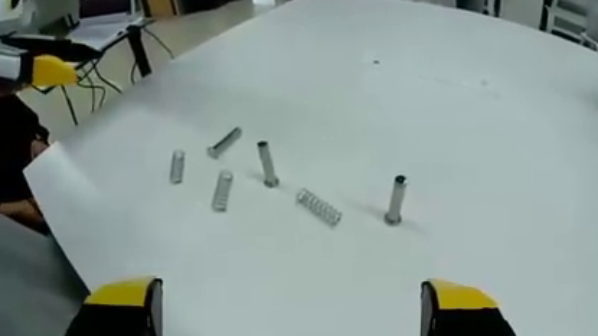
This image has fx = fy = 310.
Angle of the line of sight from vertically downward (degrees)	47
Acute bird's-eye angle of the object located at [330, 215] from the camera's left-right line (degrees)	44
